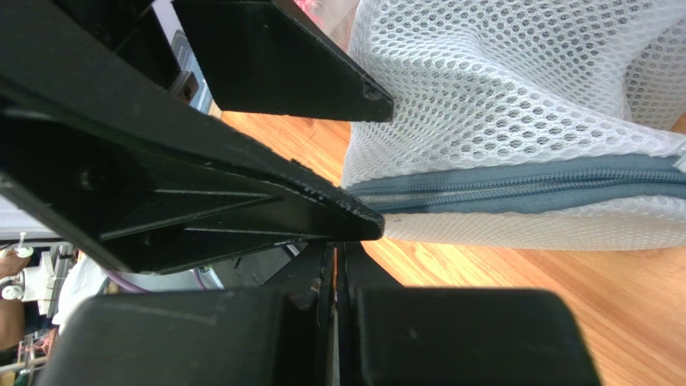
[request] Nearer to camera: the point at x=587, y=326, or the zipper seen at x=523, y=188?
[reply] zipper seen at x=523, y=188
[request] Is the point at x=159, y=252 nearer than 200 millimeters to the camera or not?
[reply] Yes.
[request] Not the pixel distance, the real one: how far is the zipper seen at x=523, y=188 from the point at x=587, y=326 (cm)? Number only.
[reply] 16.7
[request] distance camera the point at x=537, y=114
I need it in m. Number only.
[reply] 0.102
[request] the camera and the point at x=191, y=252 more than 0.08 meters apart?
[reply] Yes.
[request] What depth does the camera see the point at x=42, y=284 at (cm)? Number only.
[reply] 109.0
